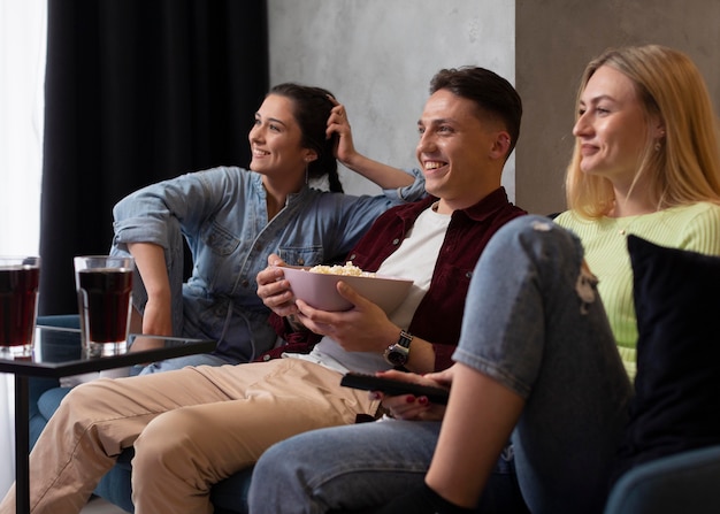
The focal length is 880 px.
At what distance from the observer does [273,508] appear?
1406 mm

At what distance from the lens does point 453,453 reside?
121 cm

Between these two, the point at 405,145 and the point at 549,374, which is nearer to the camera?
the point at 549,374

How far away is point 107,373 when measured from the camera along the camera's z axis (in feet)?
8.67

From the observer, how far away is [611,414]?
126 cm

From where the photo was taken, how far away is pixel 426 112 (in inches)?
81.7

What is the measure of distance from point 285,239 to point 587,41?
110 centimetres

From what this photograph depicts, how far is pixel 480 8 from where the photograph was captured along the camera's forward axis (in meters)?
2.54

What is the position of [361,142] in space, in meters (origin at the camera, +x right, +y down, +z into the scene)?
(0.01, -0.39, 3.00)

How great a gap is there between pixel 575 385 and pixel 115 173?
236 centimetres

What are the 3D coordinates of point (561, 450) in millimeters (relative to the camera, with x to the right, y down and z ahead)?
(282, 270, 1231)

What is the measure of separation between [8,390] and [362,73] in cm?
161

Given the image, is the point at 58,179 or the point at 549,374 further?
the point at 58,179

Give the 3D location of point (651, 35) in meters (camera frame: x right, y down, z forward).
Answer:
(0.94, -0.72, 2.84)

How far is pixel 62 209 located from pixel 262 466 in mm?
1906

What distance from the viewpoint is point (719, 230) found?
154 cm

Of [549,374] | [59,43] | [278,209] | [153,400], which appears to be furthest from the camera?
[59,43]

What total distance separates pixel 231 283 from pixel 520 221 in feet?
4.45

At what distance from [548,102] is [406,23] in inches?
21.6

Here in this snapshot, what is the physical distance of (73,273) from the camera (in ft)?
10.3

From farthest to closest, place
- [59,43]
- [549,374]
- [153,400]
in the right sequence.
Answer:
[59,43]
[153,400]
[549,374]

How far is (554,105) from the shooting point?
2596 mm

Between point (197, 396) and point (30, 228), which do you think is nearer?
point (197, 396)
